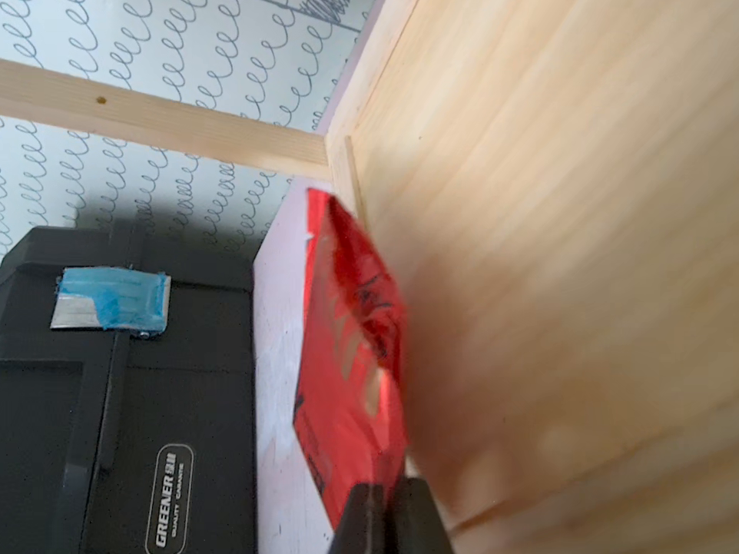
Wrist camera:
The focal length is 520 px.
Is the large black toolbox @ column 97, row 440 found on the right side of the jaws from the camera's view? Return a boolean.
False
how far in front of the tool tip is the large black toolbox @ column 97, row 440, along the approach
About 6.1 in.
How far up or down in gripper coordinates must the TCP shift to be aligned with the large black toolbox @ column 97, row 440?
Down 6.4 in.
